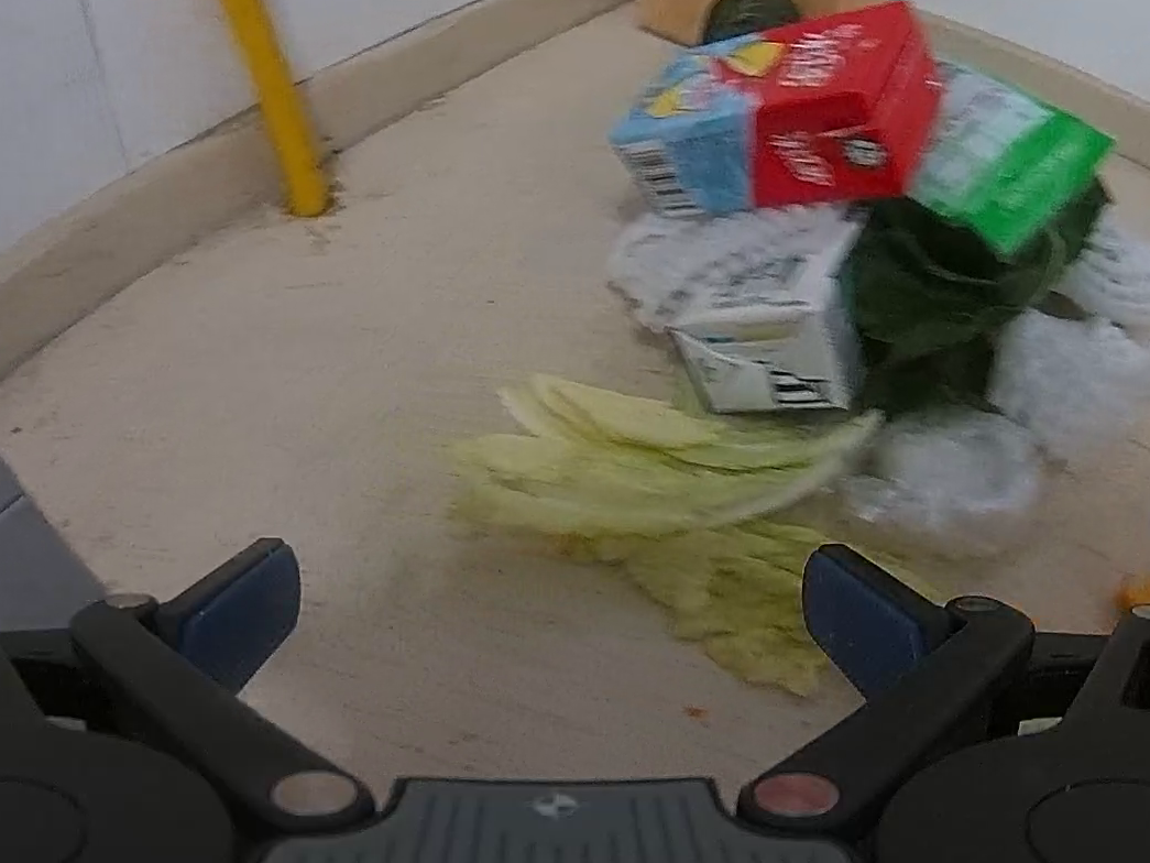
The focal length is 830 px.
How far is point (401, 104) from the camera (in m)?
0.44
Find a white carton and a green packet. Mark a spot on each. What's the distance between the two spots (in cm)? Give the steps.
White carton: pixel (769, 338), depth ~ 25.4 cm
Green packet: pixel (1008, 160), depth ~ 24.1 cm
Difference in the image plane ~ 10.5 cm
Depth difference = 25.4 - 24.1 = 1.3 cm
Straight-line distance = sqrt(difference in the image plane**2 + depth difference**2) = sqrt(10.5**2 + 1.3**2) = 10.6 cm
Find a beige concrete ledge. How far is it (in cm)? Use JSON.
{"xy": [36, 288], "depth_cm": 30.4}
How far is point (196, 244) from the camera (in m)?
0.36
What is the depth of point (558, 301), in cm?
33.5
